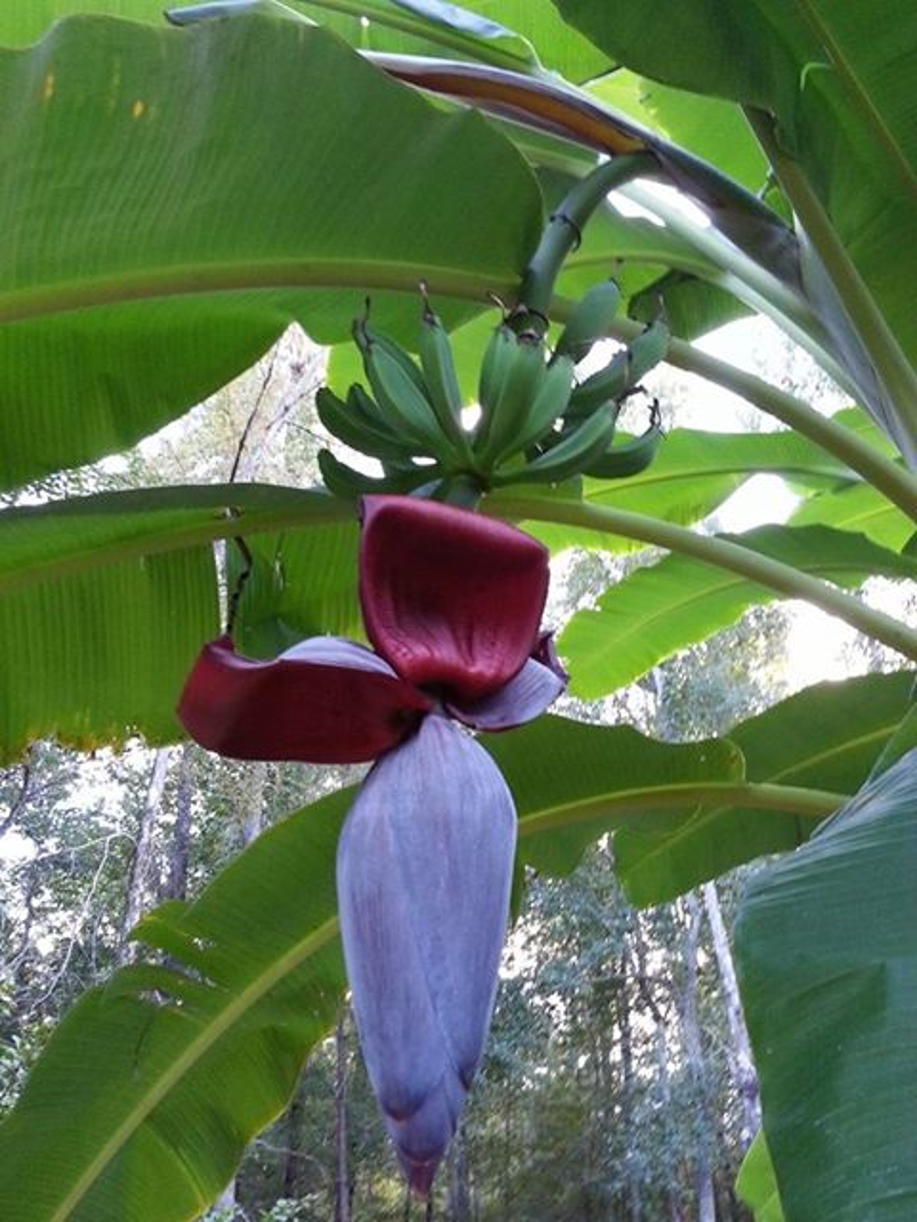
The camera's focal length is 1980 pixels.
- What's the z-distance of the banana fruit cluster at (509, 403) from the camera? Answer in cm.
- 103.7 cm.
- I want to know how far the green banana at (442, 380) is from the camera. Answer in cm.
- 108.3 cm.
